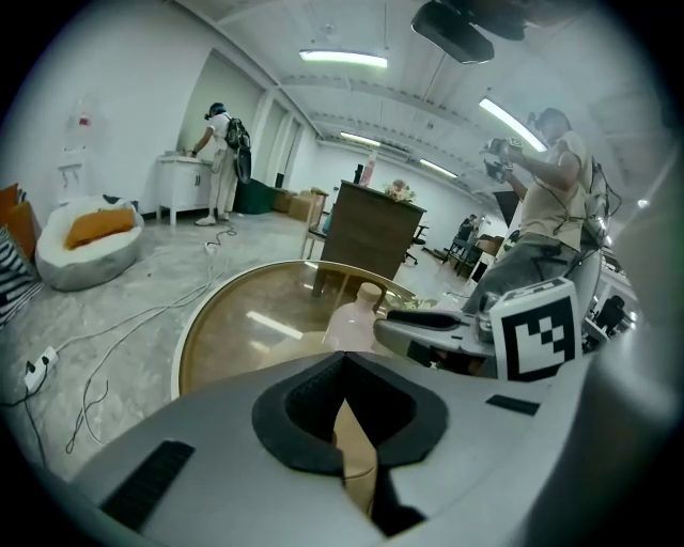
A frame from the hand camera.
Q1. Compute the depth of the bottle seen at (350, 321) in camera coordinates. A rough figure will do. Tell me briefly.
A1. The bottle seen at (350, 321) sits 0.2 meters from the camera.

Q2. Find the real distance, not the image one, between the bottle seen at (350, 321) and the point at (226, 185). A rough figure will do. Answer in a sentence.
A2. The distance separating the bottle seen at (350, 321) and the point at (226, 185) is roughly 2.3 meters.

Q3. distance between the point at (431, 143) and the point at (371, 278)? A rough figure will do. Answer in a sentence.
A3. Going straight from the point at (431, 143) to the point at (371, 278) covers 4.7 meters.

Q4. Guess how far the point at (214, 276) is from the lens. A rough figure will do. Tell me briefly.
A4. The point at (214, 276) is at a depth of 0.9 meters.

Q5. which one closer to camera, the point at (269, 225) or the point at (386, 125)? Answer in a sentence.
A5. For the point at (269, 225) versus the point at (386, 125), closer to the camera is the point at (269, 225).

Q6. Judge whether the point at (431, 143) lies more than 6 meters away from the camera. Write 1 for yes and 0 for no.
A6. 0

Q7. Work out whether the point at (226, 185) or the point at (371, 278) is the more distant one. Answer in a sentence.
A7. Ranking the point at (226, 185) and the point at (371, 278) by depth, the farther comes out as the point at (226, 185).

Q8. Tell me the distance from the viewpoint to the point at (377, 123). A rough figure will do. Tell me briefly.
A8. The point at (377, 123) sits 3.1 meters from the camera.

